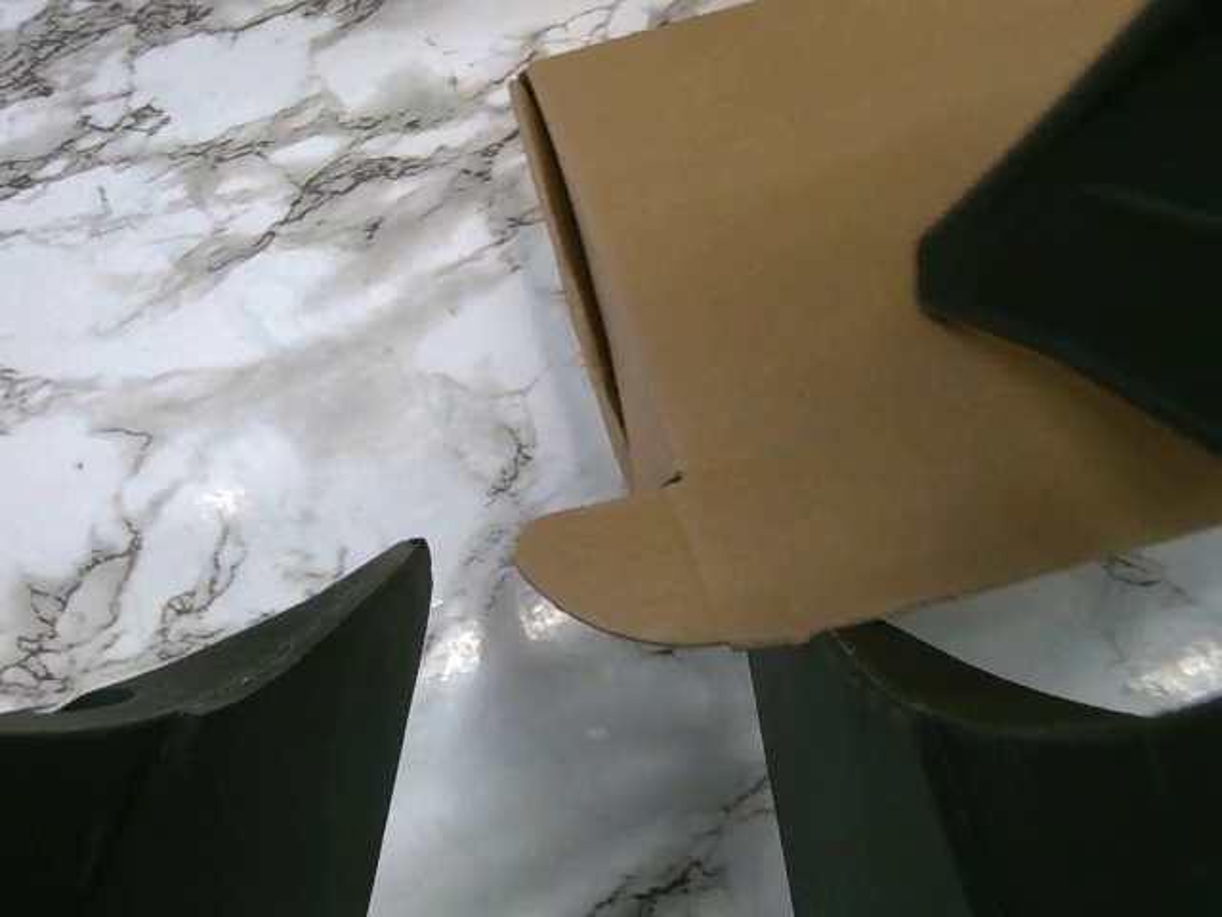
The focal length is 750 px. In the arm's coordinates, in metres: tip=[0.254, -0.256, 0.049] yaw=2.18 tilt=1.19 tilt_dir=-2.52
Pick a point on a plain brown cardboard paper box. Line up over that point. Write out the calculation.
Plain brown cardboard paper box: at (842, 459)
Where the gripper would land: (584, 562)
Error right in the image ≈ 0.042 m
Error up in the image ≈ 0.008 m
Image right, in the arm's axes = (cos(yaw), sin(yaw)) = (cos(2.18), sin(2.18)) = (-0.572, 0.820)
Image up, in the arm's axes = (-sin(yaw), cos(yaw)) = (-0.820, -0.572)
Move = error right × image right + error up × image up = 0.042 × (-0.572, 0.820) + 0.008 × (-0.820, -0.572) = (-0.031, 0.030) m
New position = tip + move = (0.254, -0.256) + (-0.031, 0.030) = (0.223, -0.226) m
Length of the move = √((-0.031)² + 0.030²) = 0.043 m
Lined up before moving (within 0.02 m)? 0.043 ≥ 0.02, so no
